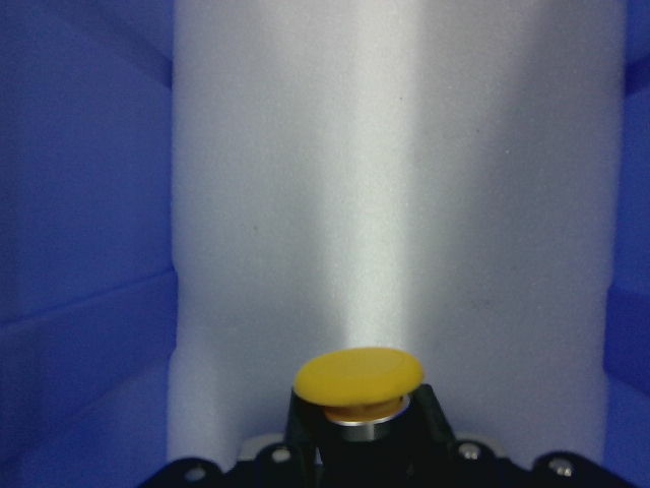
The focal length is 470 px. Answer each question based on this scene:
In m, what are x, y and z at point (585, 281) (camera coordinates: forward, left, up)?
(0.190, -0.104, -0.015)

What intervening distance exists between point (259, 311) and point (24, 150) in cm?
10.8

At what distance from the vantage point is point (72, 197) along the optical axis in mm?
136

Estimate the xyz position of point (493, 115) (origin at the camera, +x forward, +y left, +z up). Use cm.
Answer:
(18.9, -6.6, 5.1)

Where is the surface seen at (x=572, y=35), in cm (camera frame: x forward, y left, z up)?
(18.5, -9.6, 8.2)

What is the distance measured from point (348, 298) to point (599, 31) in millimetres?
145

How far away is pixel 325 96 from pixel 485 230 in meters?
0.09

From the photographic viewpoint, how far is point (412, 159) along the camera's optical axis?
19.2cm

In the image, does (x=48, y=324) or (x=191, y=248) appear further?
(x=191, y=248)

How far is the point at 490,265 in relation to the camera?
0.19m

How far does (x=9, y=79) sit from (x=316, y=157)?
4.31 inches

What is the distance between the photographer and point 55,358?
130mm

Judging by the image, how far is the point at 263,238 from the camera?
19.8 cm

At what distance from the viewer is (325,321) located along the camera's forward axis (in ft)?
0.65

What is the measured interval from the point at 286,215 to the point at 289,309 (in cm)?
4.0

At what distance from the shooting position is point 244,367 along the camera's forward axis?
20.2cm

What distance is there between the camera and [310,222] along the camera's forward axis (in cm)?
19.7

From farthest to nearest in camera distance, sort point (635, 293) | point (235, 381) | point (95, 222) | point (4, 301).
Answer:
point (235, 381) → point (635, 293) → point (95, 222) → point (4, 301)

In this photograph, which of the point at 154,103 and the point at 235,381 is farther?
the point at 235,381

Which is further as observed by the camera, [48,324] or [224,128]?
[224,128]

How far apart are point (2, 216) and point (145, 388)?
0.316 feet

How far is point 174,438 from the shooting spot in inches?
8.08

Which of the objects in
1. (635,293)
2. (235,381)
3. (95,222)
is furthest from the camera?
(235,381)

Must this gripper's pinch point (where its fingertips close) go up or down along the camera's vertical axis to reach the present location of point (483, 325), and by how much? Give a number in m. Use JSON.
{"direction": "up", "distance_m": 0.024}

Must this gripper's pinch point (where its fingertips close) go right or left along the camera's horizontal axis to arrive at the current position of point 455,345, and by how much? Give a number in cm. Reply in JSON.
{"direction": "right", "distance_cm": 4.2}

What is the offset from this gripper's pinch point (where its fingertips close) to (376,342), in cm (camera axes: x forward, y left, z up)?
(3.8, -0.9, 1.7)

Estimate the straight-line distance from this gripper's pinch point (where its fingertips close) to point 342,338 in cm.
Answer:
4.3
